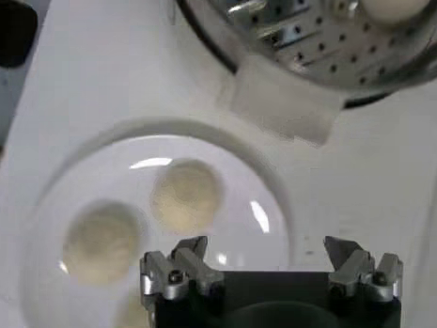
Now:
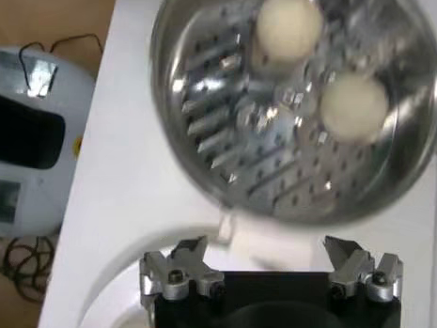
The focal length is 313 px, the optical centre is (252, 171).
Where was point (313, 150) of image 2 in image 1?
[341, 23]
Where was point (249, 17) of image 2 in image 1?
out of view
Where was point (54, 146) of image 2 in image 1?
[21, 42]
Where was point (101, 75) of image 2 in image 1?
out of view
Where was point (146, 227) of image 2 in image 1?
[123, 113]
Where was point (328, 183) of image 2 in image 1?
[353, 66]
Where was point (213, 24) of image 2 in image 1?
out of view
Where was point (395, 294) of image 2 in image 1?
on the gripper
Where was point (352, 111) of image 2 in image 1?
out of view
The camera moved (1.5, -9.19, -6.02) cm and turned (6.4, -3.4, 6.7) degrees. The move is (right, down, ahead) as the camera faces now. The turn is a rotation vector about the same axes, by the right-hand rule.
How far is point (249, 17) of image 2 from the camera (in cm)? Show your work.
In image 1: out of view, so can't triangulate
Estimated depth ≈ 36.7 cm
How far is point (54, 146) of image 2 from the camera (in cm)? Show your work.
In image 1: (21, 42)
Lens distortion: small
Without the rotation = (21, 42) rotated by (-6.4, 3.4, -6.7) degrees = (45, 110)
Disparity in y = 110 − 146 = -36 px
Pixels from centre = 110 − 171 = -61 px
Depth = (focal length × move down − pixels from centre × move ahead) ÷ disparity = (313 × (-9.19) − (-61) × (-6.02)) ÷ (-36) = (-2876.47 − 367.22) ÷ (-36) = -3243.69 ÷ (-36) = 90.1 cm
